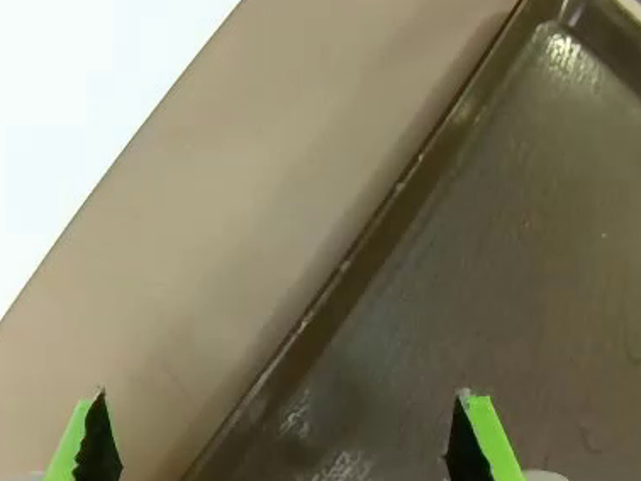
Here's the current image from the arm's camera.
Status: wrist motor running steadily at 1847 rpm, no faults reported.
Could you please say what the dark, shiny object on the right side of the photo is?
A brown tray with a raised rim
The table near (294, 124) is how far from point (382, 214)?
61 mm
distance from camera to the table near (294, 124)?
267 mm
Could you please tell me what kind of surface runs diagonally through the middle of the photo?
A plain, smooth tan surface
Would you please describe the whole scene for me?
A shiny dark brown tray with a raised rim fills the right side of the view, next to a plain tan surface. The upper left corner is bright white. Two gripper fingertips, coloured bright green and black, reach in from the bottom edge.
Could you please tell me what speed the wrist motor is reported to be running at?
1847 rpm
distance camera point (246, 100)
264 mm
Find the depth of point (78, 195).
242 mm
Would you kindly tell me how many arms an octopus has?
Eight
